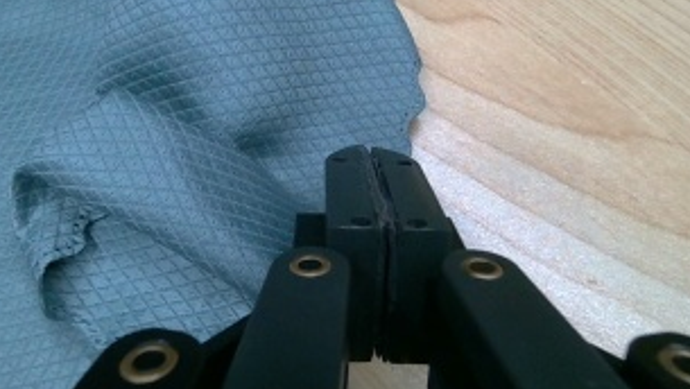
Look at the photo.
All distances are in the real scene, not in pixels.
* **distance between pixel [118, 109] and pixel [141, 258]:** 3.2 cm
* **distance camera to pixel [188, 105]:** 10.8 cm
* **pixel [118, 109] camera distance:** 10.2 cm
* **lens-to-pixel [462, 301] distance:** 6.6 cm
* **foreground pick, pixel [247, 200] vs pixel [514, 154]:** Pixel [247, 200]
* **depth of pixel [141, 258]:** 9.5 cm
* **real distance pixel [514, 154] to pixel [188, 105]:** 7.8 cm
